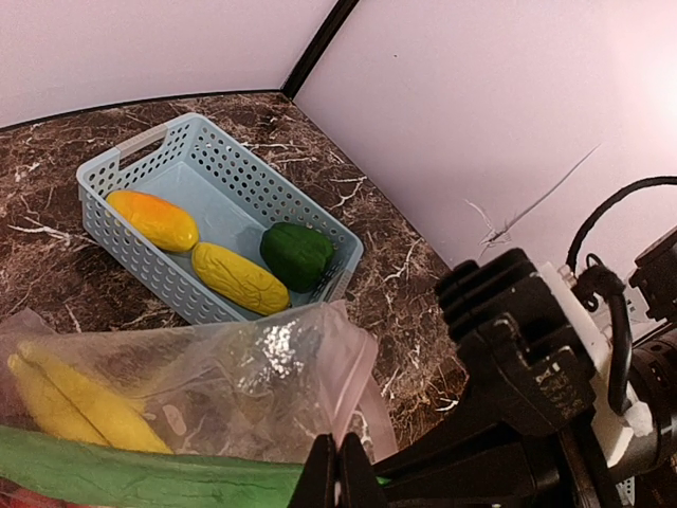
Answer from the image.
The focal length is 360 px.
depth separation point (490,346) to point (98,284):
26.4 cm
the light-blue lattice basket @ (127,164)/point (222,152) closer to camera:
the light-blue lattice basket @ (127,164)
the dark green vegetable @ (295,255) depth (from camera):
42.7 cm
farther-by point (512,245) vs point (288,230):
25.5 cm
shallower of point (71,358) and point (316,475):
point (316,475)
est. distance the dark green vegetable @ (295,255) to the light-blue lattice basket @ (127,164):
23.5 cm
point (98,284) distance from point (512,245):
73.7 cm
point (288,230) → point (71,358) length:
29.1 cm
